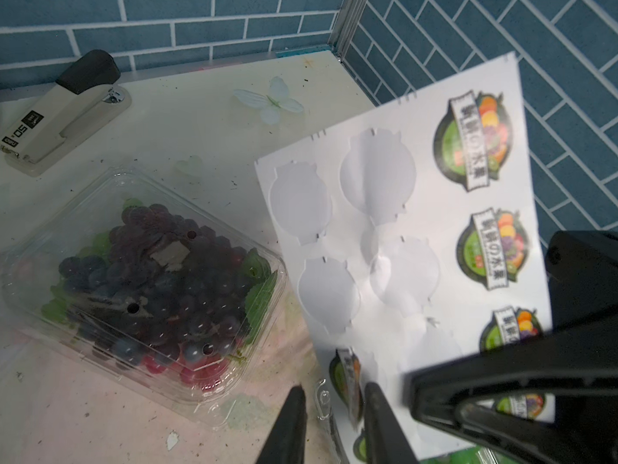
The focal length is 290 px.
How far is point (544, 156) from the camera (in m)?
0.48
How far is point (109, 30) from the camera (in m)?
0.37
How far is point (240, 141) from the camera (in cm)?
43.5
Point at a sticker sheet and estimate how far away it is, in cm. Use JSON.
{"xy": [401, 195], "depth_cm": 8.3}
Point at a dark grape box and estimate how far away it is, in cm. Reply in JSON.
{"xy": [163, 277], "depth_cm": 24.0}
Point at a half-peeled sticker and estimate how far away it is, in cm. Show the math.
Location: (348, 382)
Edge pixels: (343, 349), (349, 418)
Size in pixels = sqrt((349 - 343)**2 + (418 - 349)**2) = 69 px
Physical size ~ 2.5 cm
Distance = focal length * physical size / size in pixels = 290 * 2.5 / 69 = 10.5 cm
